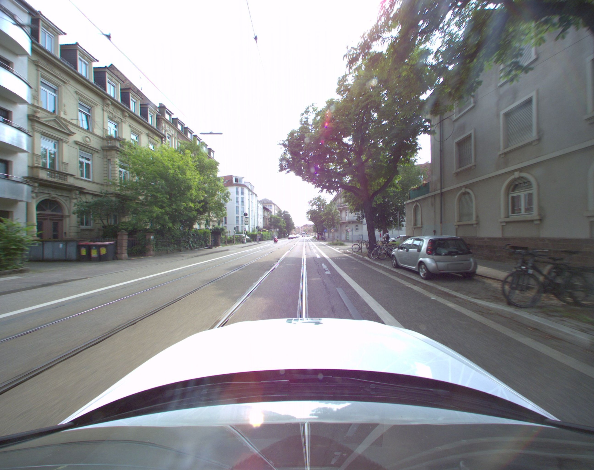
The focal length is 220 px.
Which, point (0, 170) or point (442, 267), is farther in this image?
point (0, 170)

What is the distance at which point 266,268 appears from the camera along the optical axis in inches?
397

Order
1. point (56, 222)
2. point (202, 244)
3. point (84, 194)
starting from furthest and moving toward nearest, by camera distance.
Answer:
point (202, 244) → point (84, 194) → point (56, 222)

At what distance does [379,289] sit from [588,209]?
282 inches

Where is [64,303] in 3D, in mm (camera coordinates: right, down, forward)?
(-5477, 1586, 5146)

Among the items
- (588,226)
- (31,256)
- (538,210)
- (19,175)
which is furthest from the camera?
(19,175)

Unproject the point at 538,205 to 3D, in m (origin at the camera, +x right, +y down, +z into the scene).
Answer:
(9.07, -1.07, 8.51)

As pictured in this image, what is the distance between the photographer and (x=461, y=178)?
12.6 meters

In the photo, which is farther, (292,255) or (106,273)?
(292,255)

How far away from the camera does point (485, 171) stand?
1099cm

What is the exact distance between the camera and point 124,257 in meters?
13.6

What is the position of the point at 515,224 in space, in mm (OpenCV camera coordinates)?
(9134, -381, 9463)

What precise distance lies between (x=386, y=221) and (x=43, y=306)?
3236cm

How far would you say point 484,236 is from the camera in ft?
36.3

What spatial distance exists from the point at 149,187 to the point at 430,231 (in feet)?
66.1

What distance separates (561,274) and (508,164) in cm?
755

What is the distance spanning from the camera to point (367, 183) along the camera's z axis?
52.6 feet

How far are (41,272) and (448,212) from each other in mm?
20688

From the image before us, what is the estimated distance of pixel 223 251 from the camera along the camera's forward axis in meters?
22.7

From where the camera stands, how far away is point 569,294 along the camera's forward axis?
172 inches

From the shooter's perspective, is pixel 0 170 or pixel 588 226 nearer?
pixel 588 226

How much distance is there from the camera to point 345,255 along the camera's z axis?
17077mm

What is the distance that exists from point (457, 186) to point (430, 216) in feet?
10.8
